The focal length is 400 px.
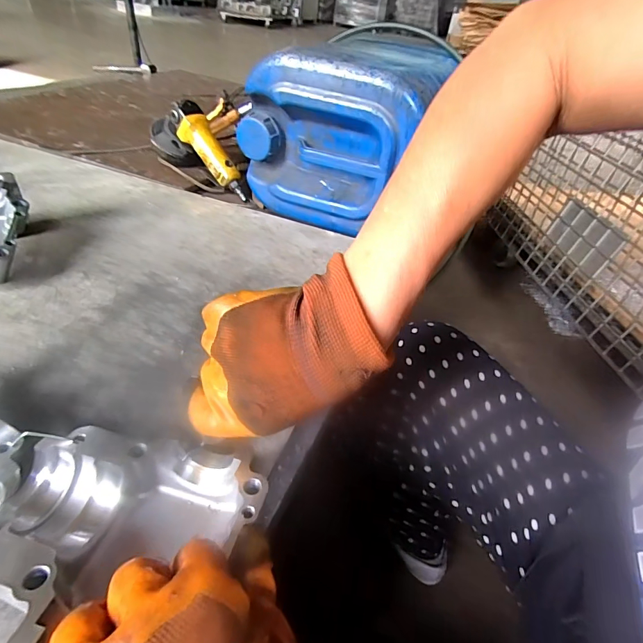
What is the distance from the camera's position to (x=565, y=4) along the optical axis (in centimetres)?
21.7

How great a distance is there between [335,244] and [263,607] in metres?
0.473

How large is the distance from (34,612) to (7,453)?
0.346 feet

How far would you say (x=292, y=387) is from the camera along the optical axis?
239 millimetres

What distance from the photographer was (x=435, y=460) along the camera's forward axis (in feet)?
1.517

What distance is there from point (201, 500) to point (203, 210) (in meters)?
0.478

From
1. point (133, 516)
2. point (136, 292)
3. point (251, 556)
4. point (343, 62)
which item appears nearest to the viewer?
point (251, 556)

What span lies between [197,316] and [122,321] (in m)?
0.076

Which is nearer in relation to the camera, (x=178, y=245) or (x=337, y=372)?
(x=337, y=372)

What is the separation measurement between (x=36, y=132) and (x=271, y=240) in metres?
0.580

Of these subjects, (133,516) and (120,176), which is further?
(120,176)

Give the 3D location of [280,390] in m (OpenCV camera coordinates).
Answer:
(-0.025, 0.042, 0.239)

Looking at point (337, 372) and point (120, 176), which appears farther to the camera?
point (120, 176)

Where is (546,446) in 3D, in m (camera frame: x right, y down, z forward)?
(0.231, 0.128, 0.408)

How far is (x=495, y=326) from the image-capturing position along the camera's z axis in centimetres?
121.8

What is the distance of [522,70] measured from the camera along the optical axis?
0.217m

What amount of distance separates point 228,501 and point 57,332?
0.846 ft

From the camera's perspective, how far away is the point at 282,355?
0.235 m

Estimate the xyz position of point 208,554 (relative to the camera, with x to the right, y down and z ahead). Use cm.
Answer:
(-5.5, 11.3, 19.3)

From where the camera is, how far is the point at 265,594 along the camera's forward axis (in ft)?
0.663

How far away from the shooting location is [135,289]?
1.516 ft

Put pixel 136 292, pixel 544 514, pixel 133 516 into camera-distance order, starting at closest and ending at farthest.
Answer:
pixel 133 516, pixel 544 514, pixel 136 292

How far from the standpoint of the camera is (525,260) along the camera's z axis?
1218mm
